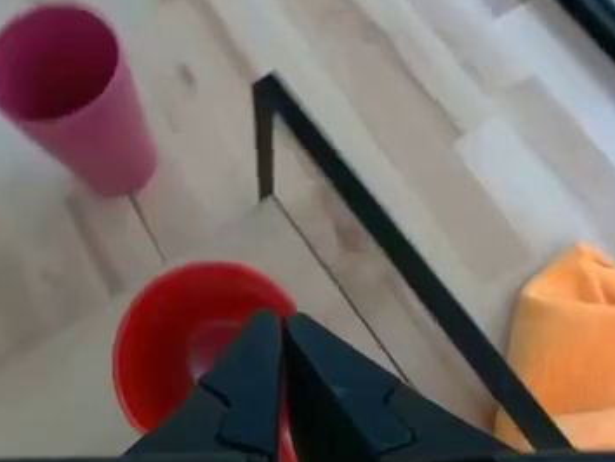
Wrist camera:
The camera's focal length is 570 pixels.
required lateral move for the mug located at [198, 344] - Left.
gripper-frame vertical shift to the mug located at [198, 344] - 12 cm down.
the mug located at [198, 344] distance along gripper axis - 19 cm.
